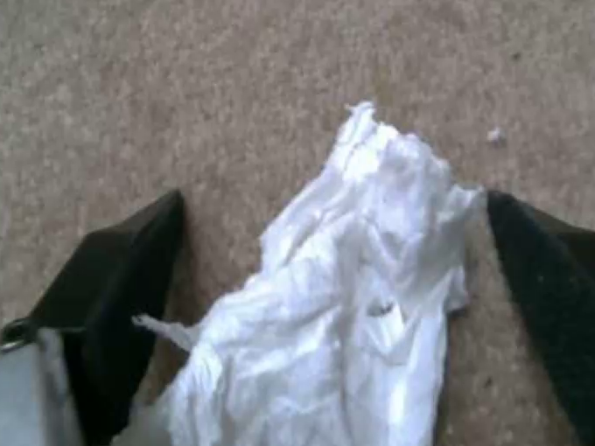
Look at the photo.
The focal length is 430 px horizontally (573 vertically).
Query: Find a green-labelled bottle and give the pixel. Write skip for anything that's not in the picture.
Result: skip
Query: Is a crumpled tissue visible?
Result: Yep.
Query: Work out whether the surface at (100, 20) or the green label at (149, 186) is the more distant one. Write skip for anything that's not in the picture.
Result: skip
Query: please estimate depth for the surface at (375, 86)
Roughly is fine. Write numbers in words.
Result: Fourteen centimetres.
